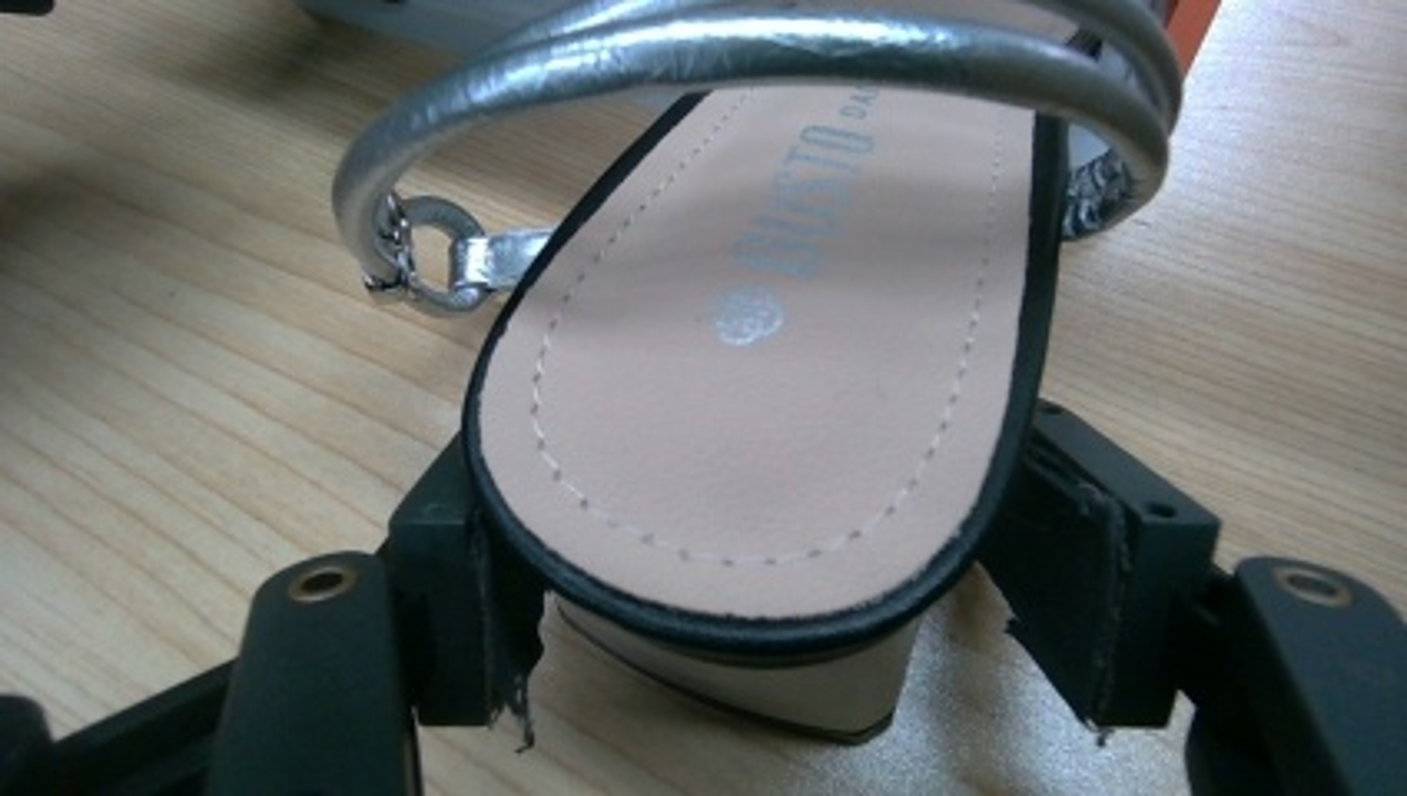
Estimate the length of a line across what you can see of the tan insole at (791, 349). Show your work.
Real size: about 5.0 cm
Endpoints: (518, 311), (1007, 380)
Size in the image = sqrt((1007 - 518)^2 + (380 - 311)^2) = 494 px
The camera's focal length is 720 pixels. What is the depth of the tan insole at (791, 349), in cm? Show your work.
Distance = focal length * real size / size in the image = 720 * 5.0 / 494 = 7.3 cm
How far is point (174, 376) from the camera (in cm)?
13.7
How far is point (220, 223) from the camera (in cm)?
15.9
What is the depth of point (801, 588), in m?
0.056
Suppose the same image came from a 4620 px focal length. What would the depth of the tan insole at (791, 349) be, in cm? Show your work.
Distance = focal length * real size / size in the image = 4620 * 5.0 / 494 = 46.8 cm
